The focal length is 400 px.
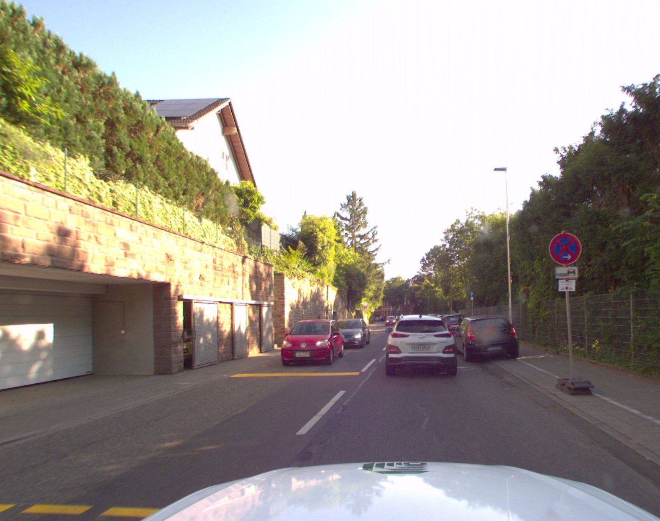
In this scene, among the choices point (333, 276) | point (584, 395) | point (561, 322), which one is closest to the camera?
point (584, 395)

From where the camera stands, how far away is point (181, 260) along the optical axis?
40.2ft

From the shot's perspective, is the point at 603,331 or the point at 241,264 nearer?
the point at 603,331

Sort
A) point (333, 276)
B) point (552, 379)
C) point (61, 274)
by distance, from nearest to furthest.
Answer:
point (552, 379) < point (61, 274) < point (333, 276)

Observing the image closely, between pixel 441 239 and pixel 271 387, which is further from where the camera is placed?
pixel 441 239

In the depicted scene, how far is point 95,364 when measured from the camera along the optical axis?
1193 cm

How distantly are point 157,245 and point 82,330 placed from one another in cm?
326

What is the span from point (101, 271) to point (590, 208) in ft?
39.4

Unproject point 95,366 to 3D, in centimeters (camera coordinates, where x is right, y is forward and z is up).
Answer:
(-639, 1191, -298)

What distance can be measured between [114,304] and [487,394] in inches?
405

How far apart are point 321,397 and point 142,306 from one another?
6.74 m

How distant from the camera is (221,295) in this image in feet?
47.1

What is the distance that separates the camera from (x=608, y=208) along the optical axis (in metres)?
10.6

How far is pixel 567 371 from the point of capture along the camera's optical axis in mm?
8512

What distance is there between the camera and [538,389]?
688 cm

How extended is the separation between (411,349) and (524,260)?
8.70 meters

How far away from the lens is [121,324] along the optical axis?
11.9 metres

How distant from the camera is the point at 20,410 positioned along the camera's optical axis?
7.47 metres

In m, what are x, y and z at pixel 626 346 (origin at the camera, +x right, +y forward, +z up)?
(7.31, 8.64, -2.05)

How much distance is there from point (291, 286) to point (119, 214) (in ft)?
39.7

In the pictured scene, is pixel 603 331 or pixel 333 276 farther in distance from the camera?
pixel 333 276

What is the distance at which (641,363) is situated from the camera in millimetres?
7829

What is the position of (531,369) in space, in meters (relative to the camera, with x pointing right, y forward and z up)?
(5.14, 9.23, -2.71)
